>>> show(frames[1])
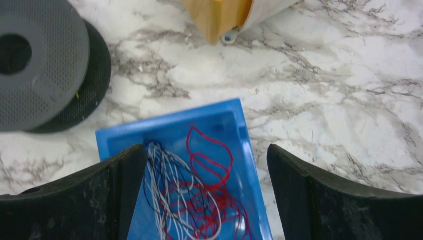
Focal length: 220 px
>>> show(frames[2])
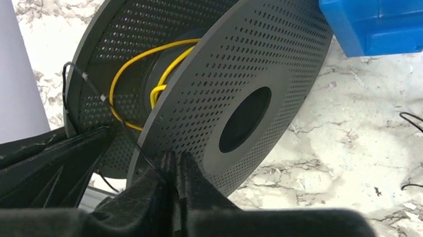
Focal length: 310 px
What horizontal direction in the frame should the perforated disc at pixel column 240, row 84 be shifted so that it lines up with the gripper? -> left
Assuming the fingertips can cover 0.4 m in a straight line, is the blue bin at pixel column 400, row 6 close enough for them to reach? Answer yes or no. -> yes
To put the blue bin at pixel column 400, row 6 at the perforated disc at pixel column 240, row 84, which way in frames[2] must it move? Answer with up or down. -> down
